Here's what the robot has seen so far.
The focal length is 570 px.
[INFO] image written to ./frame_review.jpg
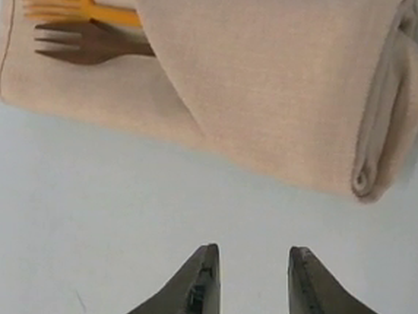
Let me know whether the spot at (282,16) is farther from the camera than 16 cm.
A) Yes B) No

A

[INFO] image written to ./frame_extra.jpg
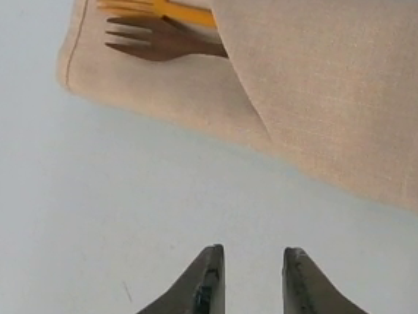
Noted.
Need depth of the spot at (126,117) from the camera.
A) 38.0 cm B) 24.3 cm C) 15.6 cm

A

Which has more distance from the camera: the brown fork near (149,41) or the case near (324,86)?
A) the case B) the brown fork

B

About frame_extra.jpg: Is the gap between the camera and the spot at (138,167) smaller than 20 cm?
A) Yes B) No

B

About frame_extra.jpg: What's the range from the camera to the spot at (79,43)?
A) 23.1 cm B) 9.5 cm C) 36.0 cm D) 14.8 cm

C

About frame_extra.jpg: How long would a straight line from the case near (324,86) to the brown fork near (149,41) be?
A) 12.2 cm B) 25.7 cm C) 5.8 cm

A

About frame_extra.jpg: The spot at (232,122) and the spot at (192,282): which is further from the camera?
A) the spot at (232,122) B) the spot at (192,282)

A

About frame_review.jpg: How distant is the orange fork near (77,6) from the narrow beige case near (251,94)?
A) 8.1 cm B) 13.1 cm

B

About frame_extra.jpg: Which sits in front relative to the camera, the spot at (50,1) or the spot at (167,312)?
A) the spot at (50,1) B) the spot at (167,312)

B

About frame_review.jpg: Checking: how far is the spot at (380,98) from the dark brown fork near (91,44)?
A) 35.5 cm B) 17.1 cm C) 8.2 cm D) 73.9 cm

B

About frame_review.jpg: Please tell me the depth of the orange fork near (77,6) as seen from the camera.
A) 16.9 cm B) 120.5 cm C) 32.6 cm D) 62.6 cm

C

